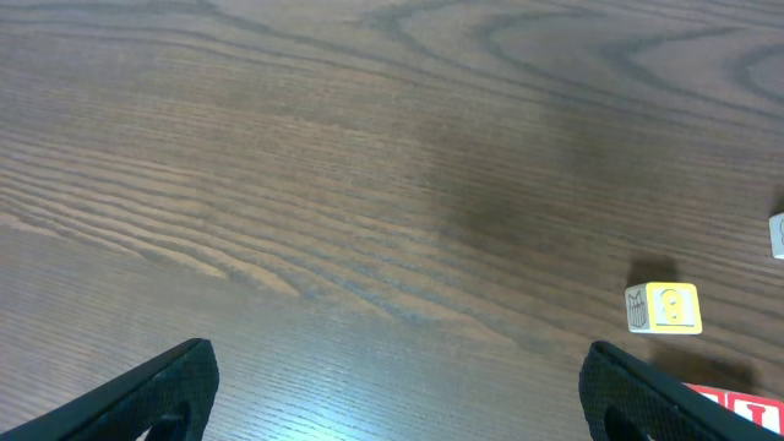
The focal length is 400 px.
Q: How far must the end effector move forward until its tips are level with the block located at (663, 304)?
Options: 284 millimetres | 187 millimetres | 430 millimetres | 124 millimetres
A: 124 millimetres
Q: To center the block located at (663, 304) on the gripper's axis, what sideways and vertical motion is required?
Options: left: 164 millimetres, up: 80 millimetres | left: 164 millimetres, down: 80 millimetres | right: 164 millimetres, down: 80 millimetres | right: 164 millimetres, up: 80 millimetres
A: right: 164 millimetres, down: 80 millimetres
